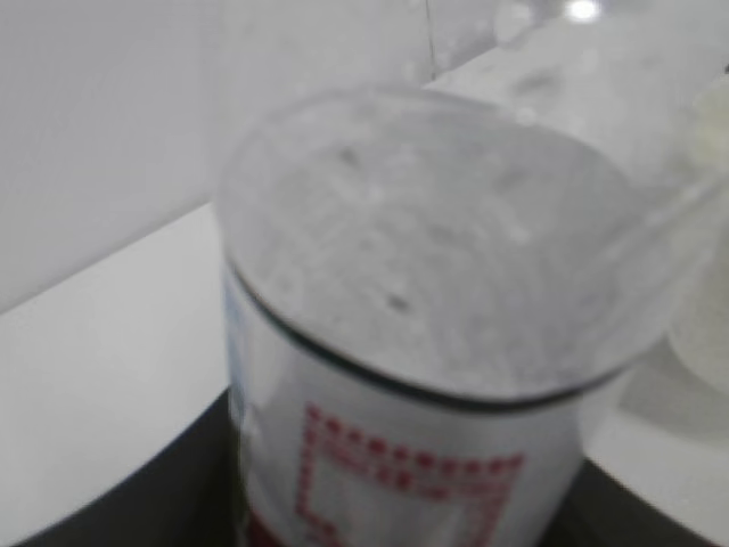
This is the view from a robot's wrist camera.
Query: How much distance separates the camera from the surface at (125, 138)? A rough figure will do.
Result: 0.38m
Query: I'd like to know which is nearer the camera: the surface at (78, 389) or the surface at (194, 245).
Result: the surface at (78, 389)
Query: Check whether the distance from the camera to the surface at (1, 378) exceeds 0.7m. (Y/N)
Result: N
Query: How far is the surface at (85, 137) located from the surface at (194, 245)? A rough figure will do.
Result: 0.11m
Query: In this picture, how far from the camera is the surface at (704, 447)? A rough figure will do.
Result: 0.22m
